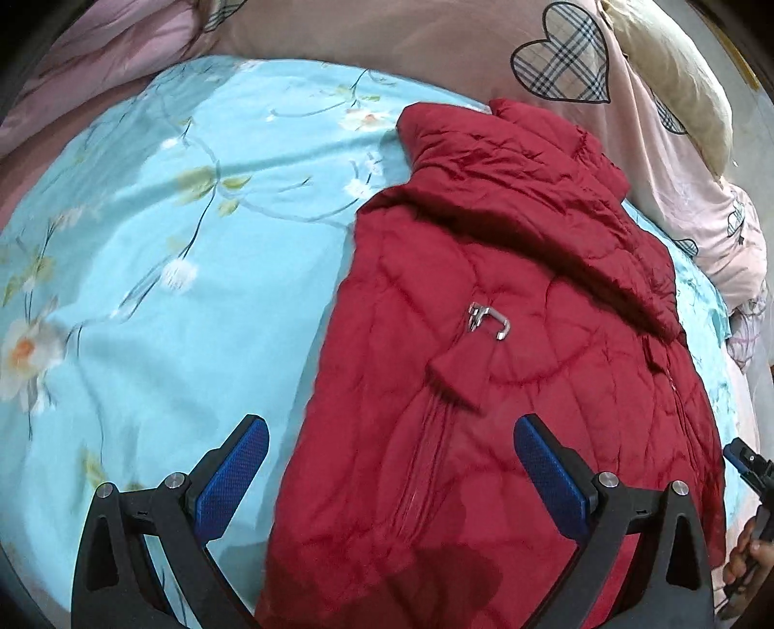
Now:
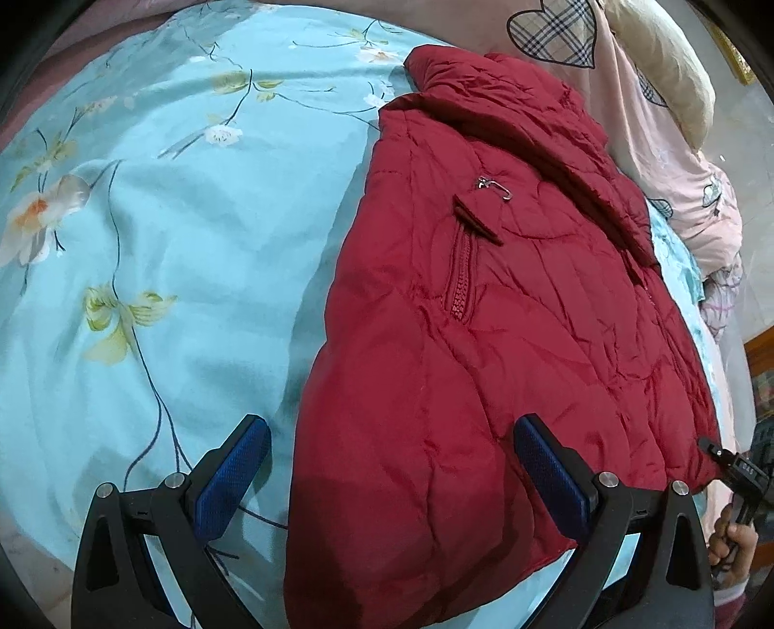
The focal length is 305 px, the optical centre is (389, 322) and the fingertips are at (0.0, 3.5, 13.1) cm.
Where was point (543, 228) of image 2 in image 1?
[544, 361]
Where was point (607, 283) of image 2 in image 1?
[619, 398]
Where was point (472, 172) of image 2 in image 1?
[460, 303]
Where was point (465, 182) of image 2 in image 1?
[447, 326]
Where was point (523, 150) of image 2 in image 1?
[530, 248]
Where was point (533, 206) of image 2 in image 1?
[536, 331]
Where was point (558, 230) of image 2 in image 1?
[564, 354]
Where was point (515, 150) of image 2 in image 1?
[521, 248]
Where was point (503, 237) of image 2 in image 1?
[489, 399]
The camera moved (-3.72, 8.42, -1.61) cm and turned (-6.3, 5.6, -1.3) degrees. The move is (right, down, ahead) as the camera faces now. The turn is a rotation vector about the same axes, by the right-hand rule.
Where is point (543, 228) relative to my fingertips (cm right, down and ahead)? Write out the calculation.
Same point in image 1: (544, 361)
Lens distortion: too large to triangulate
Depth by eye ≈ 21.6 cm
Right of the camera ≈ 12.5 cm
Down from the camera ≈ -7.6 cm
Offset = (right, down, depth) - fingertips = (12.5, -7.6, 21.6) - (0.0, 3.5, 13.1) = (12.5, -11.1, 8.5) cm
Between the fingers? no
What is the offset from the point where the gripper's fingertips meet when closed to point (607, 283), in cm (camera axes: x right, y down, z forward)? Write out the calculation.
Same point in image 1: (619, 398)
Lens distortion: too large to triangulate
Depth by eye ≈ 23.8 cm
Right of the camera ≈ 21.2 cm
Down from the camera ≈ -3.7 cm
Offset = (right, down, depth) - fingertips = (21.2, -3.7, 23.8) - (0.0, 3.5, 13.1) = (21.2, -7.2, 10.7) cm
Between the fingers? no
